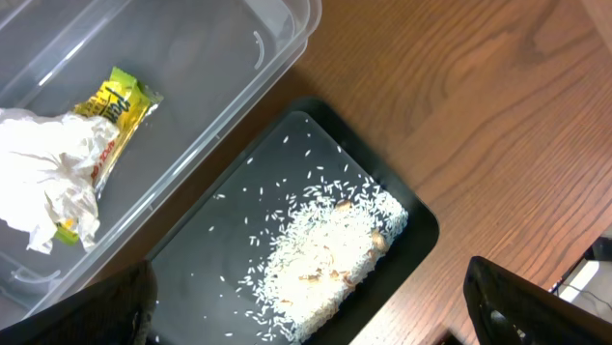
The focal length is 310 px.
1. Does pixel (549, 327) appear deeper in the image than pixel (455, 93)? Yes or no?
No.
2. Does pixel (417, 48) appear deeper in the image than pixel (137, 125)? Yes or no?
Yes.
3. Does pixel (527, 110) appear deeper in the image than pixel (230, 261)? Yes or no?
Yes.
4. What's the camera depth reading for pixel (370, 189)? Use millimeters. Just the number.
309
